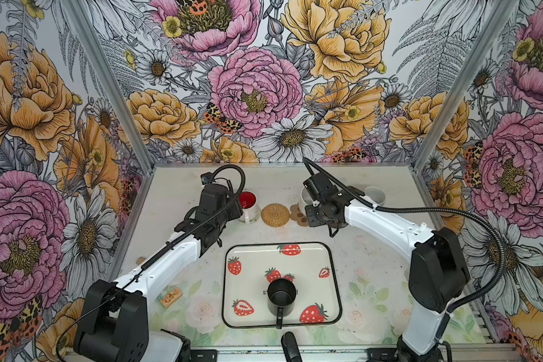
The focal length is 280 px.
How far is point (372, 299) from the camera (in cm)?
87.0
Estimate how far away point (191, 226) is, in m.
0.628
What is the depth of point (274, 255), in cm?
96.0
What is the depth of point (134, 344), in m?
0.434
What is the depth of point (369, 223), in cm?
59.8
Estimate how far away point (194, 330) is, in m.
0.810
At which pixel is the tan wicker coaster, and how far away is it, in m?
(275, 215), 1.070 m
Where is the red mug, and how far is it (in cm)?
(250, 207), 99.2 cm
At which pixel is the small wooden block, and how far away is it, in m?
(171, 294), 0.863 m
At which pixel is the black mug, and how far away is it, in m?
(281, 293), 0.867 m
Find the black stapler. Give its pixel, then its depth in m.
(294, 360), 0.716 m
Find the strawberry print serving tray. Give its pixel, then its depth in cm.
(249, 268), 93.1 cm
